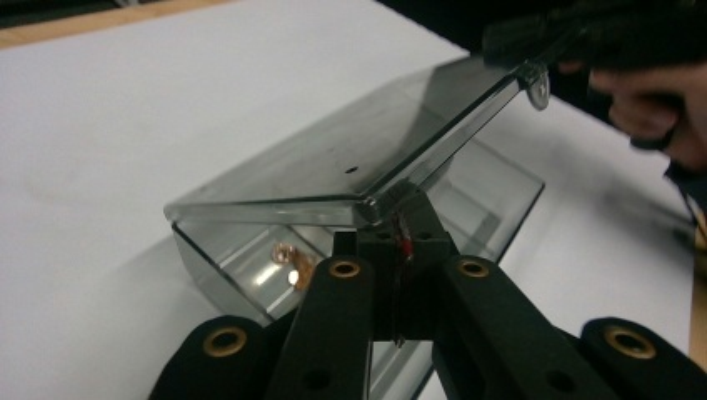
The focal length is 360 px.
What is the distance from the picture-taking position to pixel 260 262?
0.662ft

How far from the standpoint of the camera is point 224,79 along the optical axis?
30.8cm

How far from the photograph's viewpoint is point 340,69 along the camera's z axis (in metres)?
0.358

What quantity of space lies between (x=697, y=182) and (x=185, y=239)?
33.5 centimetres

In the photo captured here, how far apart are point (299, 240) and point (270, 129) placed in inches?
4.17

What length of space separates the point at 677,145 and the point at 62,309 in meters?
0.381

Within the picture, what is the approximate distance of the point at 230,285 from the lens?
5.51 inches

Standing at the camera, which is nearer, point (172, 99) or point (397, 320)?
point (397, 320)

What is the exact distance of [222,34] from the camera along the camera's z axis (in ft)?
1.163

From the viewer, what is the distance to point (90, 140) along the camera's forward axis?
0.768 feet

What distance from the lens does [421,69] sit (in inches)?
15.52

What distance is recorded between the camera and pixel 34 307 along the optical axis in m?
0.165

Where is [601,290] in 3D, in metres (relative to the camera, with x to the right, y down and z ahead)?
(0.168, 0.061, 0.244)

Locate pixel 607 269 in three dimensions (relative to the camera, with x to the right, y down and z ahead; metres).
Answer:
(0.183, 0.049, 0.258)

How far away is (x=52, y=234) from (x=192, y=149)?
93 millimetres

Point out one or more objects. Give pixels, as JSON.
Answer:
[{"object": "lid", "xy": [367, 159]}]

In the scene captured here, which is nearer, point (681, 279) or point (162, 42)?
point (681, 279)

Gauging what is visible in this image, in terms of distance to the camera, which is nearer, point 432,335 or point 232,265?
point 432,335
